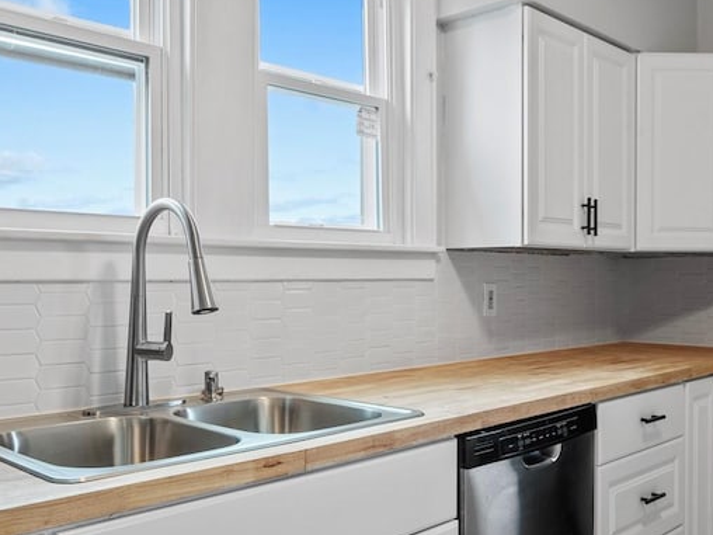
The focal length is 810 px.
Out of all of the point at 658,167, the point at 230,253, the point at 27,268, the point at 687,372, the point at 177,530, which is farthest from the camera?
the point at 658,167

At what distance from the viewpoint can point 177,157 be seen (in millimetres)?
2031

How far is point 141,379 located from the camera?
178 centimetres

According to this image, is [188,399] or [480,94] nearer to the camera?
[188,399]

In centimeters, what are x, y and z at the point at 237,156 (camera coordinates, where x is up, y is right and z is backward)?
(30, -32, -215)

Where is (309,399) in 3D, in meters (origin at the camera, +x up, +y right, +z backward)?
(-0.32, -0.12, -1.97)

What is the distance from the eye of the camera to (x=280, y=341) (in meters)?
2.23

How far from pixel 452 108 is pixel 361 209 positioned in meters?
0.52

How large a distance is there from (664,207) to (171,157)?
1984 millimetres

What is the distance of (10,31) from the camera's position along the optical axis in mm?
1800

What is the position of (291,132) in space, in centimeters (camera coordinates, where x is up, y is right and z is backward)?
(40, -19, -239)

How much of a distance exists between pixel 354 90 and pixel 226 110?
557mm

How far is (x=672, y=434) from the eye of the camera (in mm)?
2540

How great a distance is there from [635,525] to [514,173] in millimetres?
1130

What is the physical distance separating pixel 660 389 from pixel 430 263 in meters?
0.81

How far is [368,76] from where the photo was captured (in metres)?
2.64

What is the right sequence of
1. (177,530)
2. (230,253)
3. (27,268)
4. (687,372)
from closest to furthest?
(177,530) → (27,268) → (230,253) → (687,372)

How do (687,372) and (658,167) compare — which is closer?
(687,372)

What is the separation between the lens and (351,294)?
2.45 m

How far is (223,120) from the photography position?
2125mm

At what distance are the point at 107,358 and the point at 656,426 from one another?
161 centimetres

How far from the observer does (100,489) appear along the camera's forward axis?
112cm

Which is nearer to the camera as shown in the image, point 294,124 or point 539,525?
point 539,525
